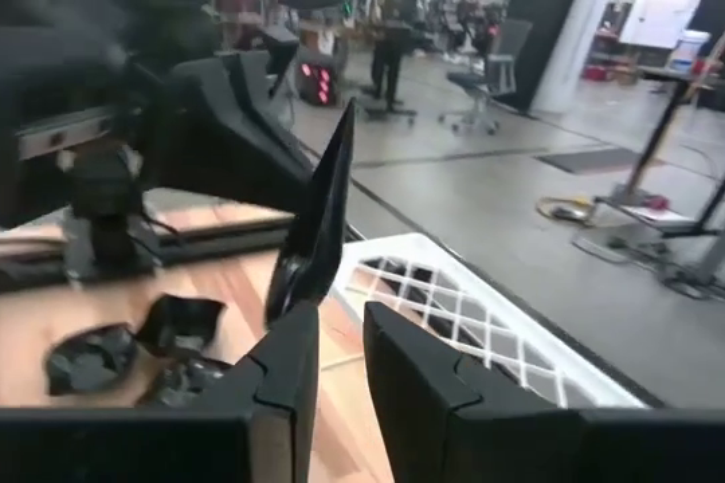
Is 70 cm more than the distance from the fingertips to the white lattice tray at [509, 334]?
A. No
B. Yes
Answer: B
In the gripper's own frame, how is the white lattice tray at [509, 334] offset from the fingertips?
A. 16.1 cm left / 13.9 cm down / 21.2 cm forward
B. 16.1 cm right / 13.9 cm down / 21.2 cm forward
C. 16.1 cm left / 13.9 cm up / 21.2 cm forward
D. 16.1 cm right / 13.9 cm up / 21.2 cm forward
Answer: B
